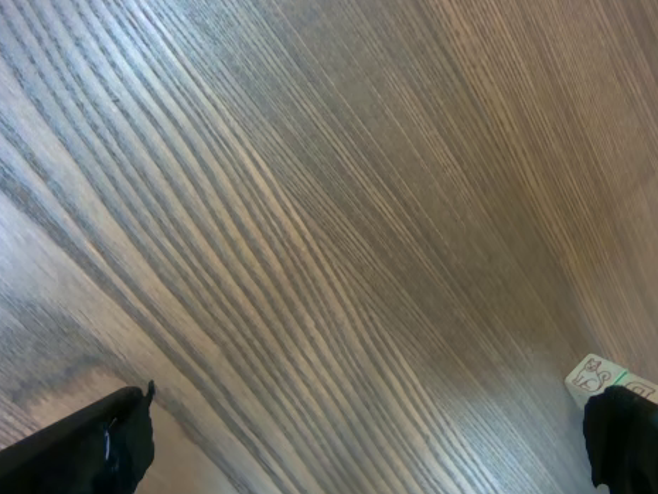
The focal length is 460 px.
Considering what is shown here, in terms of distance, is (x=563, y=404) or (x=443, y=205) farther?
(x=563, y=404)

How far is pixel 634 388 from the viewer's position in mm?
266

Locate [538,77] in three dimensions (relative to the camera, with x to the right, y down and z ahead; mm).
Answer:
(124, -101, 260)

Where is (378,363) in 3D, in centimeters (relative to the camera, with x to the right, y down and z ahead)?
(2.9, 6.6, 26.0)

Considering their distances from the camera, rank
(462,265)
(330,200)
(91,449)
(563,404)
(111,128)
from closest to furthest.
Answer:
(91,449), (111,128), (330,200), (462,265), (563,404)

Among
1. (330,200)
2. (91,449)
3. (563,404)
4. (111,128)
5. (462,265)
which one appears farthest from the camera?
(563,404)

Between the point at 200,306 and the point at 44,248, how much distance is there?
0.225ft

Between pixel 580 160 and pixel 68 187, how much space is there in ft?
0.925

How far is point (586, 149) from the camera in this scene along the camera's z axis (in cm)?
27.8

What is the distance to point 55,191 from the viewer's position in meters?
0.205

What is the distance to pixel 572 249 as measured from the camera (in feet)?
0.945

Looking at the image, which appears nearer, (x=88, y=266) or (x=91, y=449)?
(x=91, y=449)

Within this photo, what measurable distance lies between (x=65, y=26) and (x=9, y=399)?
16.0 cm

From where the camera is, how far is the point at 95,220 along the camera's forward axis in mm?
210

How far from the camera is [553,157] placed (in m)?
0.272

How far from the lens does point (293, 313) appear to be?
242 millimetres

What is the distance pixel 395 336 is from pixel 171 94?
0.167 metres

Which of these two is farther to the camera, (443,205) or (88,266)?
(443,205)

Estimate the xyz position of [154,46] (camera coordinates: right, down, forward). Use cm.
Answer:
(-7.4, -8.6, 20.5)

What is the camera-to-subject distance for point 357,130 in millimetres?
235

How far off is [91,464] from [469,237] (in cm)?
22.3

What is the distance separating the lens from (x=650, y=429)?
2.83 inches

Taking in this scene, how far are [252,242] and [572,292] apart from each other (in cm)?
21.3
